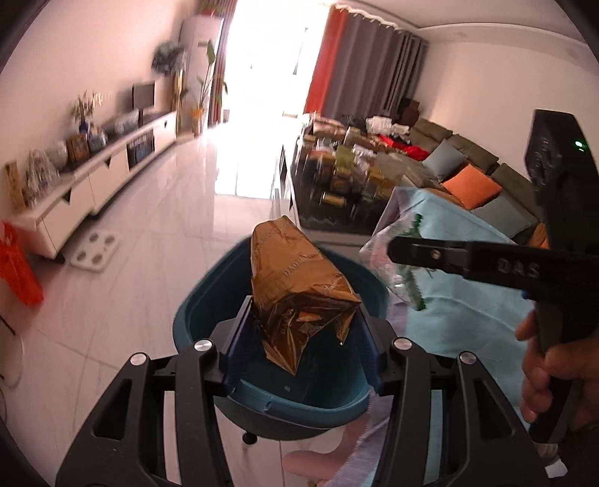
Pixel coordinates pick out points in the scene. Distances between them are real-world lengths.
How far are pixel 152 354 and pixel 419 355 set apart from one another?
90.3 cm

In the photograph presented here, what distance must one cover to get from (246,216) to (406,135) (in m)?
2.35

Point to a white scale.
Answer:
(95, 250)

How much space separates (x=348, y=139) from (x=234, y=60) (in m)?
3.03

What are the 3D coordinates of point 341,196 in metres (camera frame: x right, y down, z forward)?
(0.174, -0.201, 0.997)

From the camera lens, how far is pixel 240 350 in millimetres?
83

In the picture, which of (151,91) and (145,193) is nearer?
(145,193)

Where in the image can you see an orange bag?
[19, 269]

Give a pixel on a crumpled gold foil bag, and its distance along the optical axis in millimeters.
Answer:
(296,284), 95 millimeters

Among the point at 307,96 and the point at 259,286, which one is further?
the point at 307,96

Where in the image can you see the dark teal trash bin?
[209, 299]

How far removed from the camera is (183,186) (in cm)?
159.7

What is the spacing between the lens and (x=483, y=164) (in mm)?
1540

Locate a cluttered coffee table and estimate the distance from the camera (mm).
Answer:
(337, 176), 969 mm

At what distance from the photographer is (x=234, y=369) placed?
0.07 m

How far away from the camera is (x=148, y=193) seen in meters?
1.42

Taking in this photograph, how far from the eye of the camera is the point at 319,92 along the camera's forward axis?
2.89 metres

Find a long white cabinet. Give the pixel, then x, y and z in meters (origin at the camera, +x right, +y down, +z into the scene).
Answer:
(112, 176), at (-1.337, -0.460, 1.157)

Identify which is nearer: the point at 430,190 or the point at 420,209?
the point at 420,209

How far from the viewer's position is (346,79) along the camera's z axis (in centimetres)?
276.0

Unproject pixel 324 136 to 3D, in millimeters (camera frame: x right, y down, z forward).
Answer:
(209, -992, 2003)

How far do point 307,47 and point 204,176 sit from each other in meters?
3.25

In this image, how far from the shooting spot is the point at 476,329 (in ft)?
0.50
